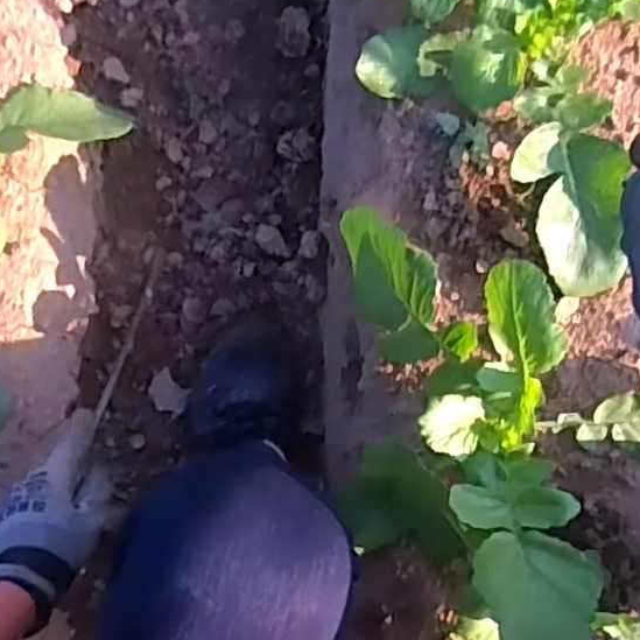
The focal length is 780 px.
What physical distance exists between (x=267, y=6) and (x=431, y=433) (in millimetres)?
438

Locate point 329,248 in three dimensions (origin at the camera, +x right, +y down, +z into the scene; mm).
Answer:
(8, -63, 691)

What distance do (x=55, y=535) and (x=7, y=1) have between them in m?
0.44

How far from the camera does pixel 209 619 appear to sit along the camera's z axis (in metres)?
0.28

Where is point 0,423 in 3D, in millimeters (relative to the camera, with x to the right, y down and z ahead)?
(-263, 86, 643)

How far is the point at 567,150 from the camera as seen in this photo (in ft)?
1.82

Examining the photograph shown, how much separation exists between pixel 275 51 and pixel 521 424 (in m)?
0.41

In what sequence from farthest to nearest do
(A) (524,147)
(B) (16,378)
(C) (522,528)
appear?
(B) (16,378) > (A) (524,147) > (C) (522,528)

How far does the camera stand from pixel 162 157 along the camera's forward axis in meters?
0.73

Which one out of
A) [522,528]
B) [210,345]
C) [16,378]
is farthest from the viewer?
[210,345]

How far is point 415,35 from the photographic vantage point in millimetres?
581

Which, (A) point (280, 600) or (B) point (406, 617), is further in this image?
(B) point (406, 617)

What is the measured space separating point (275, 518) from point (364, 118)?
0.40 metres

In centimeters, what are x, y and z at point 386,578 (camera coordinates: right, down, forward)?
(5.1, 19.7, 58.3)

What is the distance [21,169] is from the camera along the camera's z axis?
0.66m

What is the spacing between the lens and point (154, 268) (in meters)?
0.69

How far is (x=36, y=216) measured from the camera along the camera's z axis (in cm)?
67.1

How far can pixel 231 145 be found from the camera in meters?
0.72

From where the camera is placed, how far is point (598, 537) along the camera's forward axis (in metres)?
0.56

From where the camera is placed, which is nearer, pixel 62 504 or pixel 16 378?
pixel 62 504

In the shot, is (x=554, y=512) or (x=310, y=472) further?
(x=310, y=472)

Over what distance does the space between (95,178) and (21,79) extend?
100mm

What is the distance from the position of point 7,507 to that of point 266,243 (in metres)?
0.32
